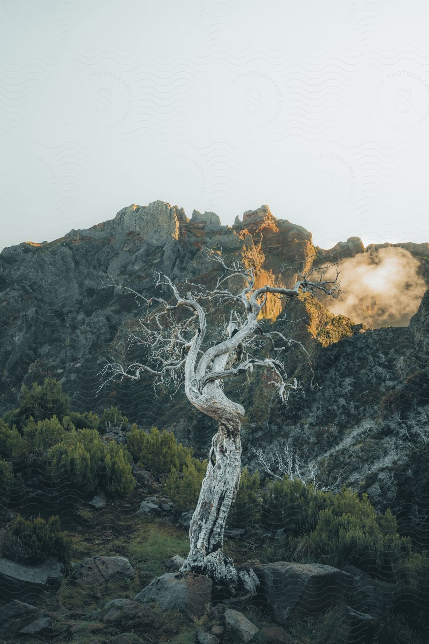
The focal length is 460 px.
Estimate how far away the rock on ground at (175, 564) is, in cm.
700.0
